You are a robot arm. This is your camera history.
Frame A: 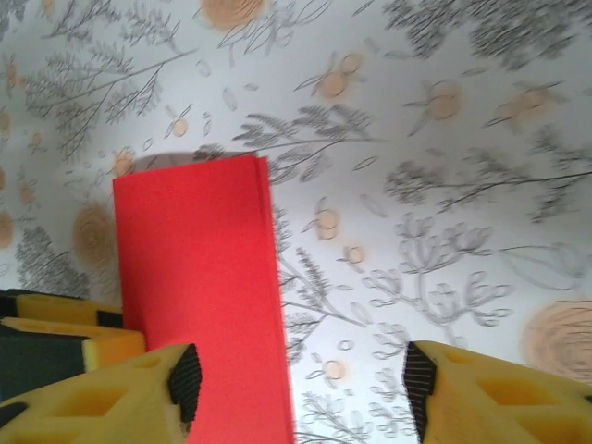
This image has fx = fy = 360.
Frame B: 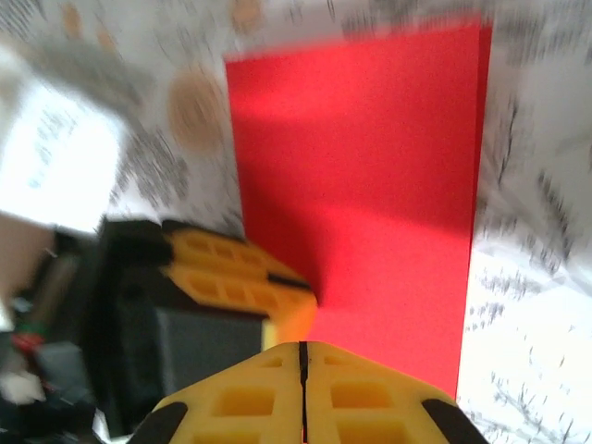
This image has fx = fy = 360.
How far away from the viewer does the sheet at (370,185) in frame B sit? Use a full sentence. The range from the camera to the sheet at (370,185) in frame B is 131 mm.
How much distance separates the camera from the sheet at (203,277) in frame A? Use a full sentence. Looking through the camera, the sheet at (203,277) in frame A is about 186 mm away.
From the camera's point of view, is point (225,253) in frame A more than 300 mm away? No.
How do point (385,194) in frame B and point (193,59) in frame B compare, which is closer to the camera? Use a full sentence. Between point (193,59) in frame B and point (385,194) in frame B, the nearer to the camera turns out to be point (385,194) in frame B.
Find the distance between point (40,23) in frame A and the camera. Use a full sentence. The z-distance from the camera to point (40,23) in frame A is 246 mm.
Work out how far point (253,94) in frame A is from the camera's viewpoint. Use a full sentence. The image puts point (253,94) in frame A at a depth of 178 mm.
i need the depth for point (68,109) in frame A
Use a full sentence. The distance between the lens and point (68,109) in frame A is 237 mm.
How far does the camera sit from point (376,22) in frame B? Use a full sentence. From the lens, point (376,22) in frame B is about 120 mm away.
